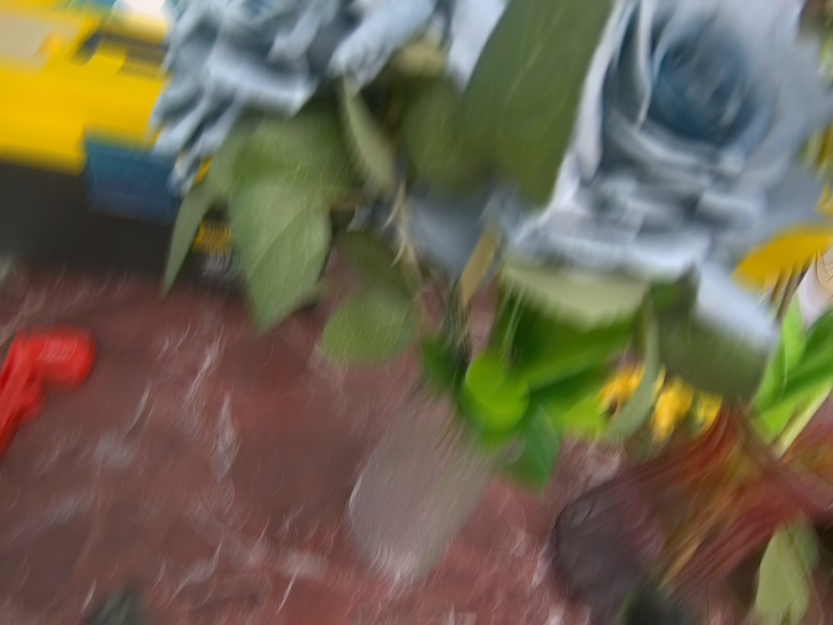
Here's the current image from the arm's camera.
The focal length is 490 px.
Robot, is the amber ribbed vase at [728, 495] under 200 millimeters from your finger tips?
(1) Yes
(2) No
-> 2
